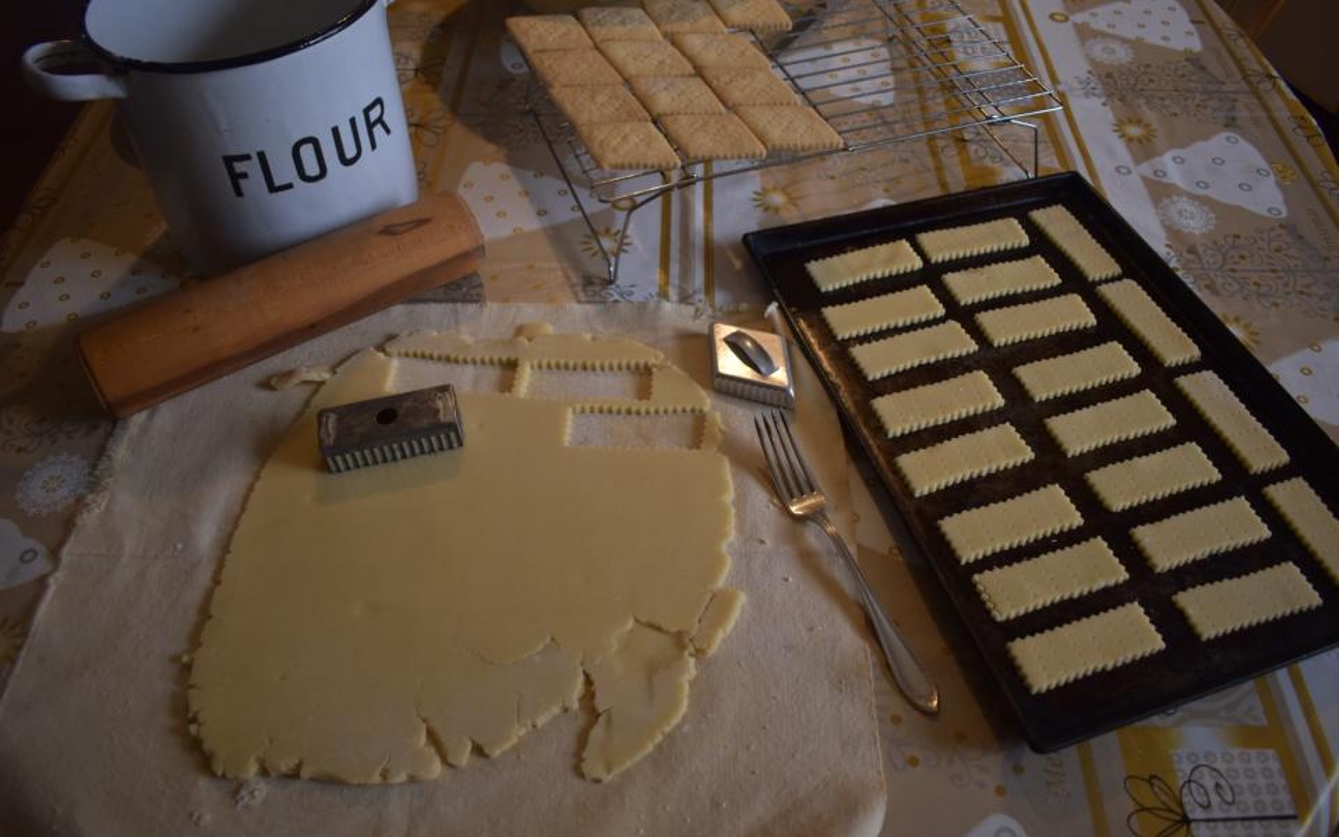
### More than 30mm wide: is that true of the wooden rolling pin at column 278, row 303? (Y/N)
Y

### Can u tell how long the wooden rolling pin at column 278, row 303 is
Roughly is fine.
214mm

